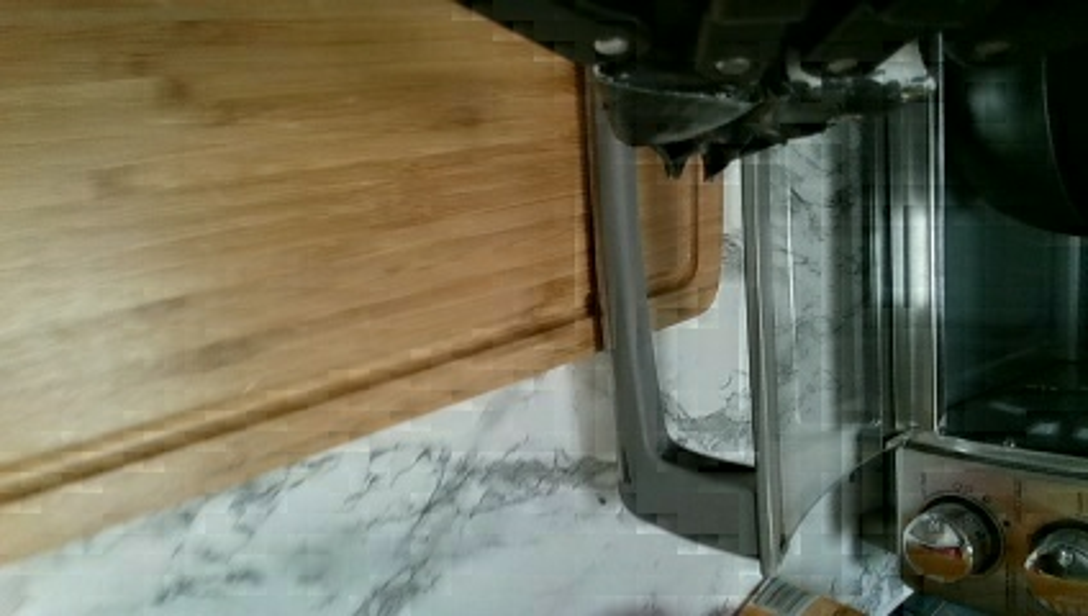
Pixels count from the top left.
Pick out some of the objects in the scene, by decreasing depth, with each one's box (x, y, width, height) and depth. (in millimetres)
1. black pan: [944, 46, 144, 190], 369 mm
2. wooden cutting board: [0, 0, 721, 560], 229 mm

